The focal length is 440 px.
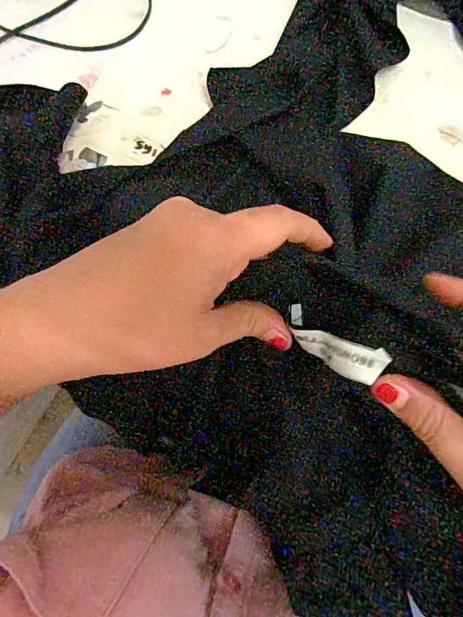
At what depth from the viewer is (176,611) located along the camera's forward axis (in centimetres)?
23.9

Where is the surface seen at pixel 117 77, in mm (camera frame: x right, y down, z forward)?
(-101, -205, 370)

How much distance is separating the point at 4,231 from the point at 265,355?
0.219 metres

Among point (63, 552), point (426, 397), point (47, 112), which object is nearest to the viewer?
point (426, 397)

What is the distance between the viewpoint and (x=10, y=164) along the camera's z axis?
314mm

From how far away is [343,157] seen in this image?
362 mm

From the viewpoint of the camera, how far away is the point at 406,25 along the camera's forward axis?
1.239 feet

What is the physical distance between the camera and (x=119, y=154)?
0.348m

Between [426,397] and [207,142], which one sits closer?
[426,397]

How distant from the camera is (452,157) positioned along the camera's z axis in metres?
0.351

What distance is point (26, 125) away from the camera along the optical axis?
315 mm

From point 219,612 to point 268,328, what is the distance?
16.5cm

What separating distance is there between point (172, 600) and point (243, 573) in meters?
0.069

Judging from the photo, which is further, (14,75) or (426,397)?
(14,75)

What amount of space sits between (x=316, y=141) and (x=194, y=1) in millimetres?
186

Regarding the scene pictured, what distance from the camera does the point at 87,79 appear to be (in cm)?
36.5

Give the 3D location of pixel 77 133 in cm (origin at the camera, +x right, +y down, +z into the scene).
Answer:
(-12.8, -14.6, 35.0)

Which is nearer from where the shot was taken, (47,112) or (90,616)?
(90,616)

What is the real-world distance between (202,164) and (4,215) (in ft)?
0.503

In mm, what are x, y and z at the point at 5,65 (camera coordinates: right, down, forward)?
(-199, -214, 365)

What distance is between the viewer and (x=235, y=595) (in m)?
0.277

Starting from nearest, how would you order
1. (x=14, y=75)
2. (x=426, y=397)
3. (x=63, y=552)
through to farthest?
1. (x=426, y=397)
2. (x=63, y=552)
3. (x=14, y=75)

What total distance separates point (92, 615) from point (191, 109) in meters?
0.348
